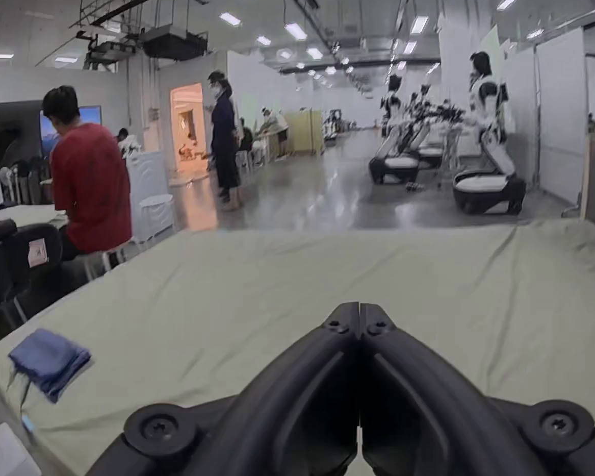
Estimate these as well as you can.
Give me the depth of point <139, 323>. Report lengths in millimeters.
722 mm
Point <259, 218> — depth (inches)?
129.8 in
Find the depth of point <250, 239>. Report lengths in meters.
1.253 m
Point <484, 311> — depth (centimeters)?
58.2 cm
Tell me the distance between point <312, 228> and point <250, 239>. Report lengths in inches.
61.8 in
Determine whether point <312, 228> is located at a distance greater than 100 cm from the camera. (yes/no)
yes
